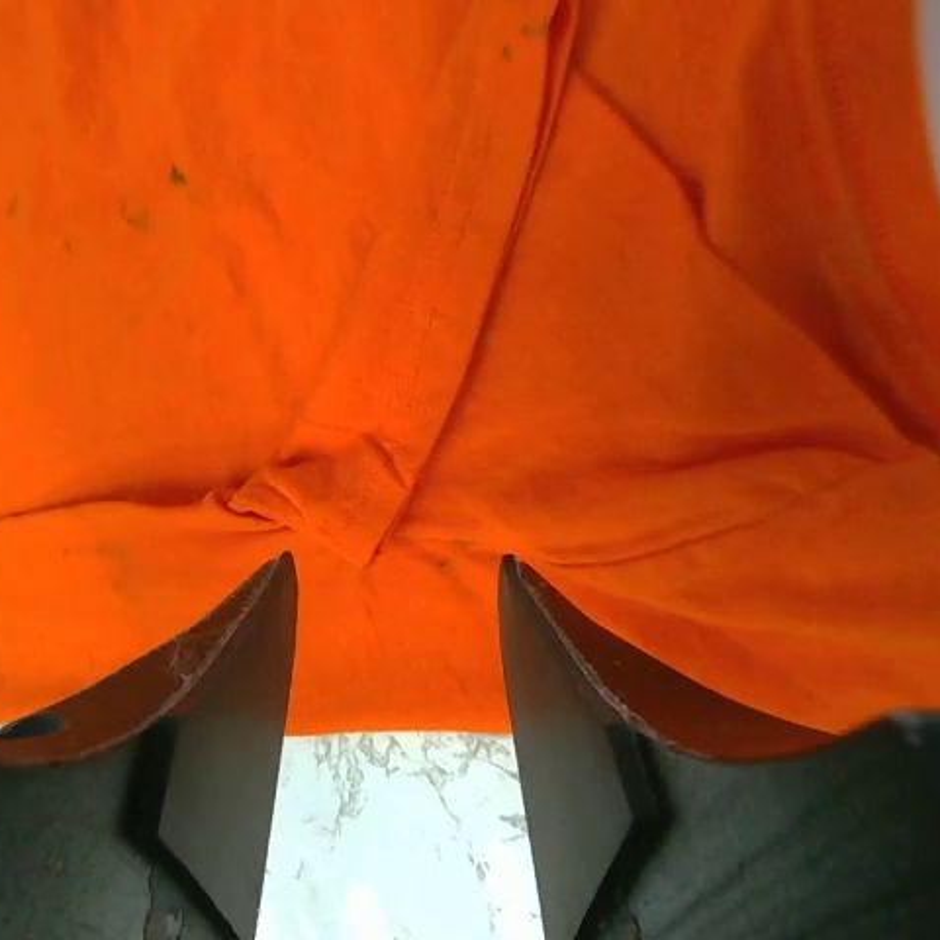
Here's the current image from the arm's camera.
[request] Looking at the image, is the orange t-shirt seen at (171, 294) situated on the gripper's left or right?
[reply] left
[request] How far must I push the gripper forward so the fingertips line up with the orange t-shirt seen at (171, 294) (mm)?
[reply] about 147 mm
